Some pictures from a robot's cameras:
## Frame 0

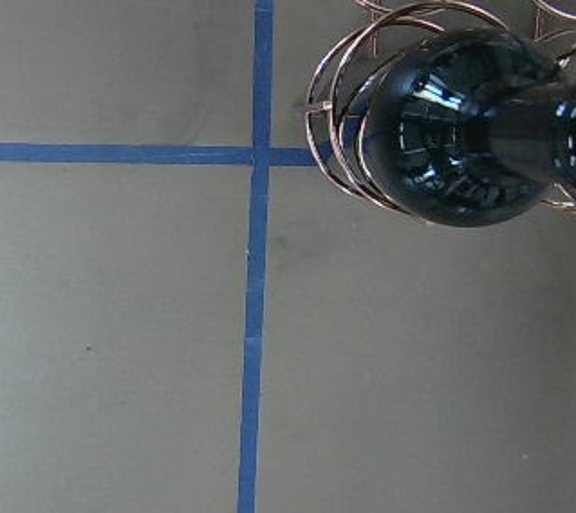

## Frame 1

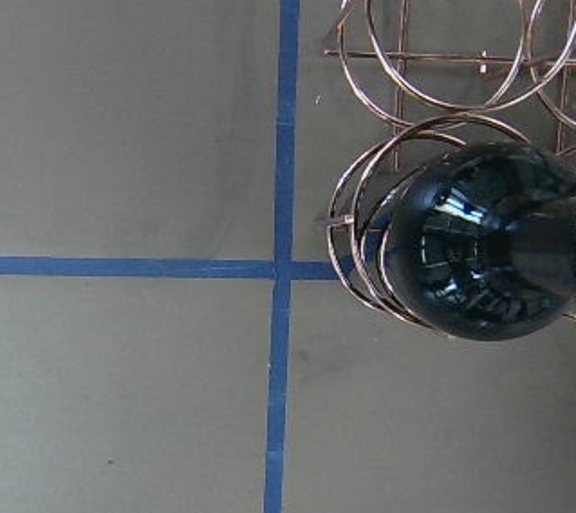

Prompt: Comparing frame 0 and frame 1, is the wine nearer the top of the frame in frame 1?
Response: No

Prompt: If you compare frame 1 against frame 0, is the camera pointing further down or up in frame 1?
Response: Up

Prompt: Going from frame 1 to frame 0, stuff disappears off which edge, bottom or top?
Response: Top

